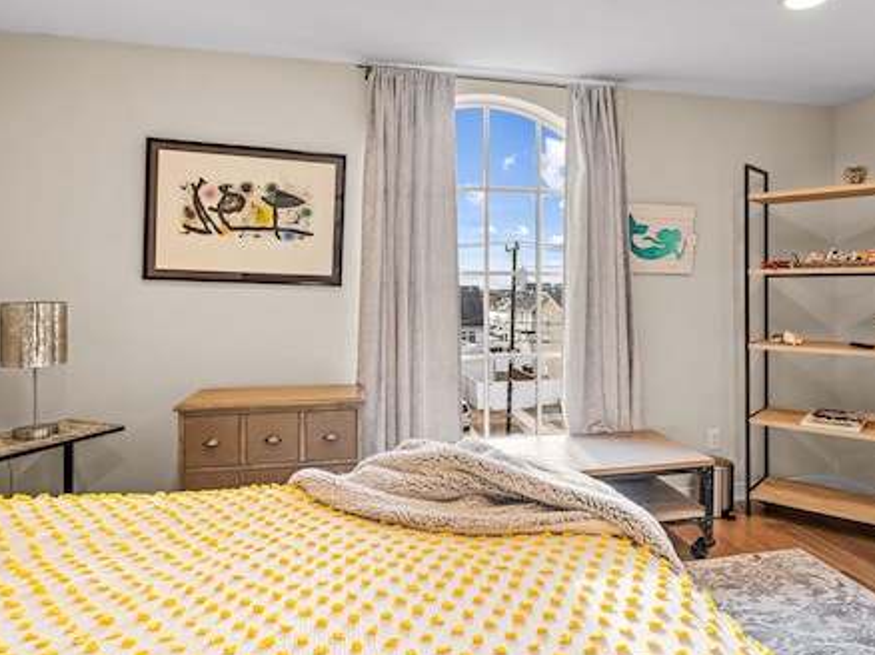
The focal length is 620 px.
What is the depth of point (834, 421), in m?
3.324
